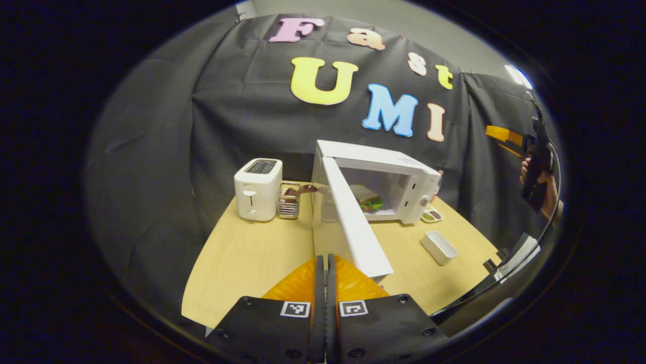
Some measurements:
Q1. The divided dish located at (430, 216) is how far from the camera?
1) 1.128m
2) 0.669m
A1. 2) 0.669m

Q2. Now find how far the pale wood-grain table located at (247, 258) is from the food located at (366, 199).
1) 0.246m
2) 0.489m
A2. 2) 0.489m

Q3. I need to know which is nearer the camera, the food located at (366, 199) or the pale wood-grain table located at (247, 258).
1) the pale wood-grain table
2) the food
A3. 1) the pale wood-grain table

Q4. Could you estimate how much farther point (413, 135) is from the camera than point (245, 279)?
1) 1.155m
2) 2.348m
3) 0.568m
A4. 3) 0.568m

Q5. What depth does the camera see the smooth white toaster located at (256, 188) at?
1) 0.843m
2) 0.454m
3) 1.565m
A5. 2) 0.454m

Q6. Could you estimate how far the white rectangular tray located at (439, 246) is from the camera?
1) 0.284m
2) 0.416m
A6. 2) 0.416m

Q7. Which is the more faraway one, point (424, 186) or point (406, 211)?
1) point (406, 211)
2) point (424, 186)
A7. 1) point (406, 211)

